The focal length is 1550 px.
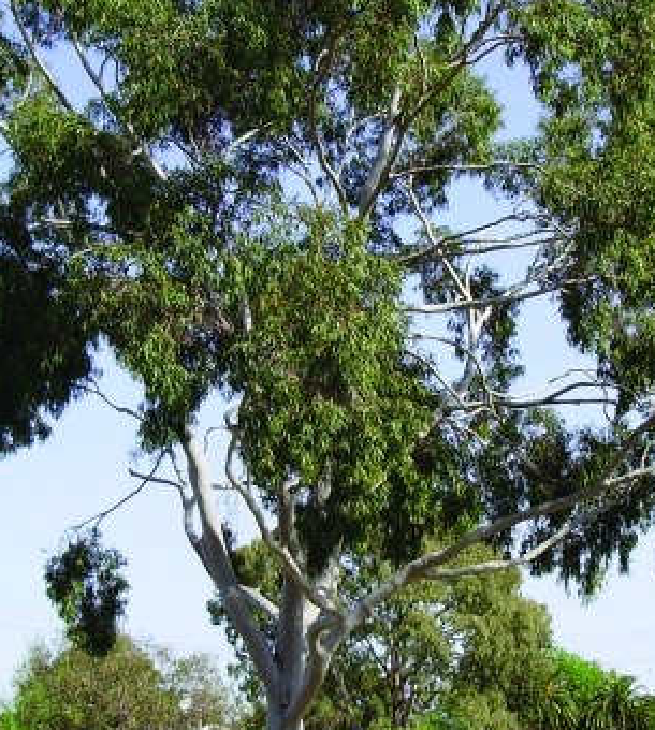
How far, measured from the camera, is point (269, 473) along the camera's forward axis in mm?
18356

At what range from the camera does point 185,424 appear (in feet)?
67.5

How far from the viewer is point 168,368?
60.6 ft

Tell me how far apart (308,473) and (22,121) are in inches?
257

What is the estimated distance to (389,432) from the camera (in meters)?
18.4

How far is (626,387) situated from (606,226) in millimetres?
3155

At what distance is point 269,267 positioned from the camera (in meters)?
18.5

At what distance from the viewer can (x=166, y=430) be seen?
19.8 metres

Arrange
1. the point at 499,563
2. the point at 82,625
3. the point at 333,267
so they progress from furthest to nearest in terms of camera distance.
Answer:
the point at 82,625 > the point at 499,563 > the point at 333,267

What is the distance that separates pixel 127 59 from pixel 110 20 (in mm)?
600

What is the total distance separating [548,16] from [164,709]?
55.0ft

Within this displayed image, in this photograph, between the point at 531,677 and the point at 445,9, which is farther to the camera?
the point at 531,677

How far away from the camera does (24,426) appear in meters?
22.5

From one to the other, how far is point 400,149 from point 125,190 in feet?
16.5

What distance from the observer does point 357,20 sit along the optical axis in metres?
19.7

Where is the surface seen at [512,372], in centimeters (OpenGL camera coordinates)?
(299, -12, -2508)

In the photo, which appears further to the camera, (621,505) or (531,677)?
(531,677)

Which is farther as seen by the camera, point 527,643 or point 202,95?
point 527,643

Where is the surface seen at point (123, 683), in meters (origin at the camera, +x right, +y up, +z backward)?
(-4.03, -6.30, -30.77)

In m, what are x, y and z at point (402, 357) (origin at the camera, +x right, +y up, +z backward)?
(1.05, 0.11, -21.69)

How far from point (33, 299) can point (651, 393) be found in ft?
28.4

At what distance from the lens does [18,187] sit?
21.6 meters

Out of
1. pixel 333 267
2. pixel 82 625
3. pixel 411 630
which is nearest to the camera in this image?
pixel 333 267
